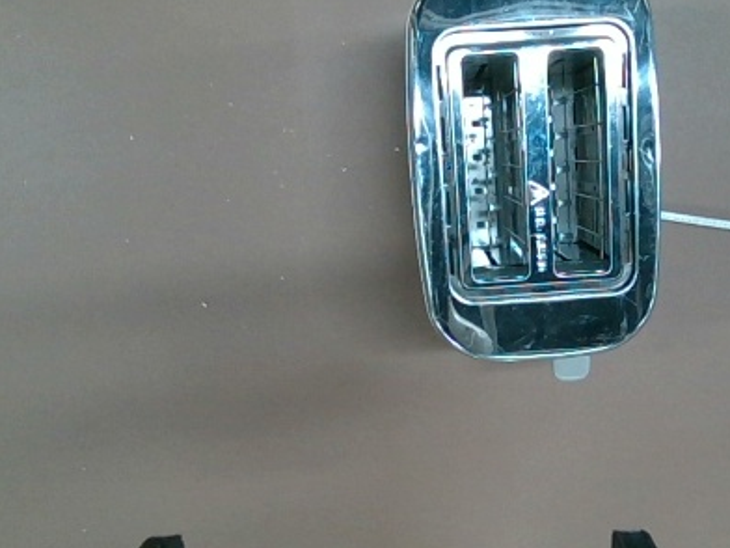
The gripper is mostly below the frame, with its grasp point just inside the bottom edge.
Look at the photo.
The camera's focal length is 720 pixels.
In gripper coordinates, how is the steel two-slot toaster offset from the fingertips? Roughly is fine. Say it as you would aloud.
Right three inches, up four inches and forward twelve inches
